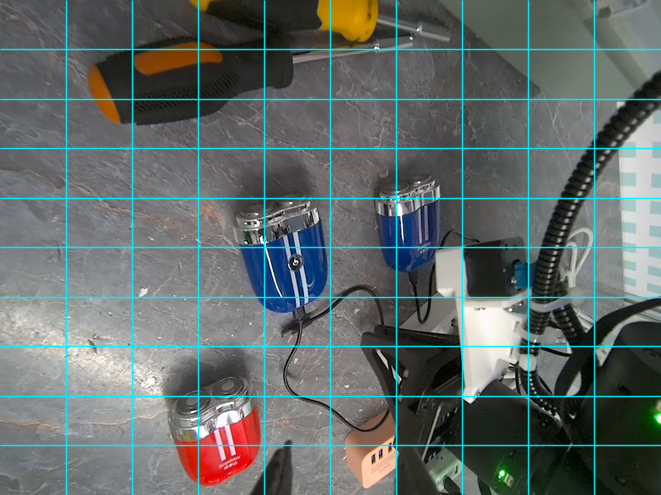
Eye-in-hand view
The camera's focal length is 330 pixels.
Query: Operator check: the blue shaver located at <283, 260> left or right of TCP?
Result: Left.
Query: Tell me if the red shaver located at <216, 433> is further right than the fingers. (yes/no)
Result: No.
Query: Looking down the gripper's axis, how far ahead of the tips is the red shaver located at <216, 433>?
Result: 9.0 centimetres.
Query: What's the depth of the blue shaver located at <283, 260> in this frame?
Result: 20.4 centimetres.
